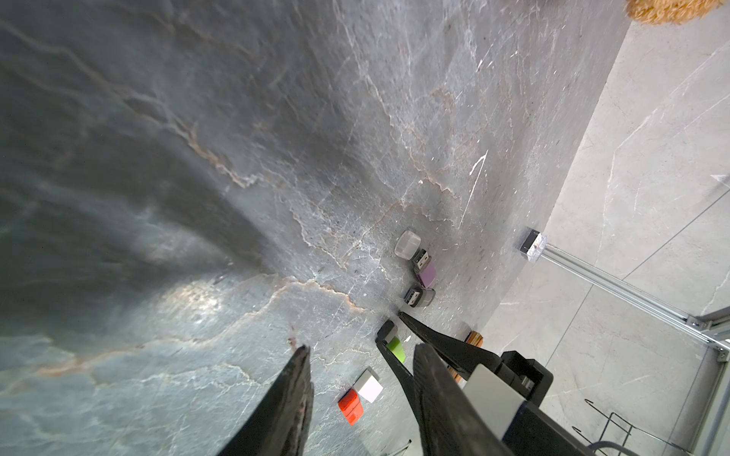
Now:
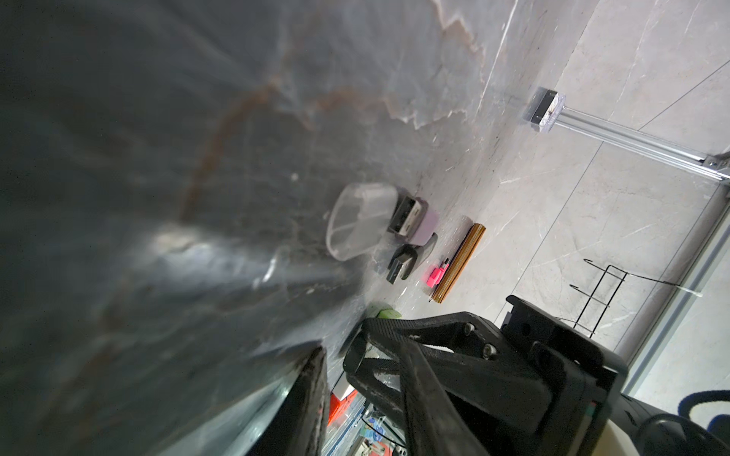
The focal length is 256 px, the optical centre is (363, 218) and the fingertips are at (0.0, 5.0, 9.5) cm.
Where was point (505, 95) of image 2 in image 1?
[481, 220]
